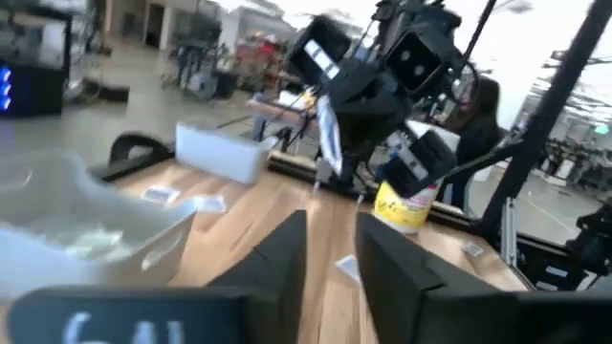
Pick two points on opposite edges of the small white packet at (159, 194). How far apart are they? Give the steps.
True size ≈ 5.3 cm
Endpoints: (145, 190), (175, 199)
Size in the image = √((175 − 145)² + (199 − 190)²) = 31 px
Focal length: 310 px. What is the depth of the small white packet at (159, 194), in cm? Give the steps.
Distance = focal length × true size ÷ size in the image = 310 × 5.3 ÷ 31 = 53.0 cm
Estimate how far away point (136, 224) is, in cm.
36.7
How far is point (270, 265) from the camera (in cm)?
6.7
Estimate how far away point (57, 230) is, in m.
0.353
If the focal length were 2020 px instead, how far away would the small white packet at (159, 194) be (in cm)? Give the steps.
Distance = focal length × true size ÷ size in the image = 2020 × 5.3 ÷ 31 = 345.4 cm
